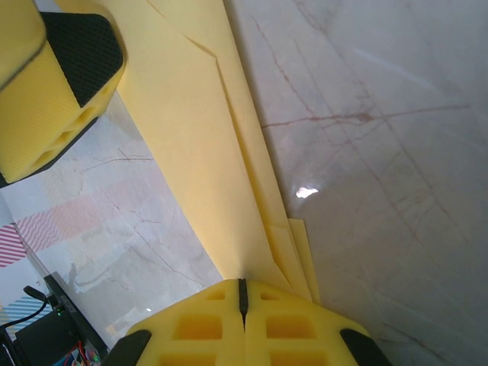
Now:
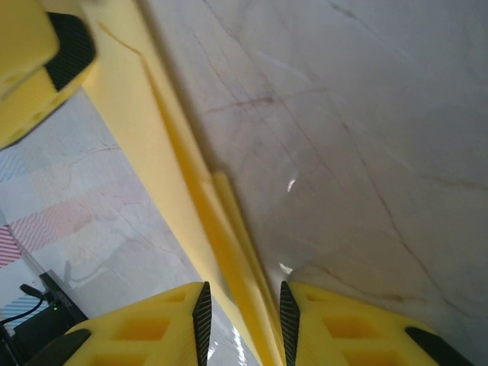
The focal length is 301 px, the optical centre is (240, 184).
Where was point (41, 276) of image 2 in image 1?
[46, 278]
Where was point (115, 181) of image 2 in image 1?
[133, 194]
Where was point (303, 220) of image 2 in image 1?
[393, 276]
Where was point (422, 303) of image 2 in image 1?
out of view
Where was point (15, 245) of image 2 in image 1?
[21, 243]
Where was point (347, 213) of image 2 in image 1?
[470, 278]
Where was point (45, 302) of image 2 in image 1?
[48, 306]
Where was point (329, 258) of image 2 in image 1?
[425, 328]
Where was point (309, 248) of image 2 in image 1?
[396, 311]
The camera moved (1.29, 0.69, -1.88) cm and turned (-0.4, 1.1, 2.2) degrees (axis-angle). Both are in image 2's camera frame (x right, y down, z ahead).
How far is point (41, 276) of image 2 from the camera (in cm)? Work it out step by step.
Match in image 1: (46, 278)
Lens distortion: small
Without the rotation = (46, 278) rotated by (0.4, -1.1, -2.2) degrees = (42, 284)
Shift in y = 284 − 276 = 8 px, too small to triangulate
Depth ≈ 47.8 cm
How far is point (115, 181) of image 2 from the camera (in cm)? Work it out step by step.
Match in image 1: (133, 194)
Lens distortion: small
Without the rotation = (133, 194) rotated by (0.4, -1.1, -2.2) degrees = (127, 196)
Shift in y = 196 − 181 = 15 px
Pixels from centre = 196 − 184 = 12 px
Depth = (focal length × move down − pixels from centre × move ahead) / shift = (301 × 0.69 − 12 × (-1.88)) / 15 = (207.69 − (-22.56)) / 15 = 230.25 / 15 = 15.3 cm
